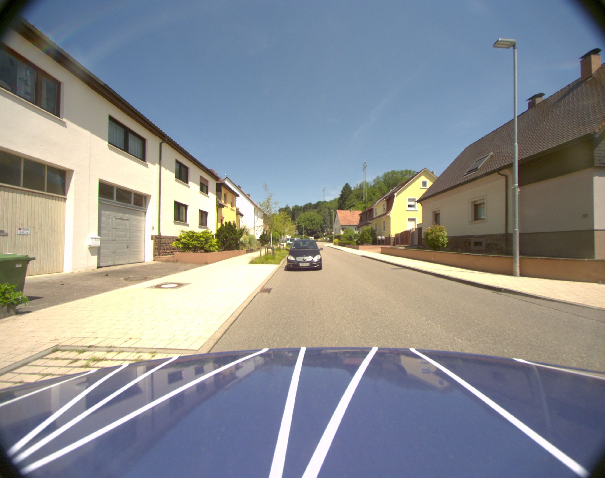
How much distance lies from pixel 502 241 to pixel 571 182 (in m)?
3.70

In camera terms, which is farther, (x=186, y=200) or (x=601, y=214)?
(x=186, y=200)

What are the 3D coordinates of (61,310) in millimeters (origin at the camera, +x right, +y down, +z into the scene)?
(-5405, 1529, 4733)

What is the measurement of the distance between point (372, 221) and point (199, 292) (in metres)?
31.8

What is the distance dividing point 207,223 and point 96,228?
9927 millimetres

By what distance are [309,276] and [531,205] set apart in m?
11.4

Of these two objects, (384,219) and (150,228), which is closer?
(150,228)

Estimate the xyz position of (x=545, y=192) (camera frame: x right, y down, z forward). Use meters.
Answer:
(11.17, -2.24, 9.81)

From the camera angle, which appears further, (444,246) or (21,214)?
(444,246)

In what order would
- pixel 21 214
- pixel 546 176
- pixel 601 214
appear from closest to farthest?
pixel 21 214 → pixel 601 214 → pixel 546 176

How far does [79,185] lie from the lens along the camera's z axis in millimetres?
7838

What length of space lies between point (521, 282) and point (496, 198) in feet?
23.6

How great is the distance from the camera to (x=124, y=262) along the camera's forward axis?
10194 millimetres

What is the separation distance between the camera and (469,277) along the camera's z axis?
8158mm

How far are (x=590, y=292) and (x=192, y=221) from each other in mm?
19140

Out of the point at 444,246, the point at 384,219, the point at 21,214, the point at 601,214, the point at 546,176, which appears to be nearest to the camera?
the point at 21,214

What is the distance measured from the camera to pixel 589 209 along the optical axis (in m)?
8.24

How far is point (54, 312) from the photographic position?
460cm

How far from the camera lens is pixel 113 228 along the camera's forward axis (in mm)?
9574

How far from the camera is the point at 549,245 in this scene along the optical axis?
970 cm

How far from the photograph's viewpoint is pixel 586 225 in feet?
27.4

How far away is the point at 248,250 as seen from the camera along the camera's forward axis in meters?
20.8

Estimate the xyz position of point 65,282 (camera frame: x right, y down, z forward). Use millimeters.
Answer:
(-7670, 1332, 6835)
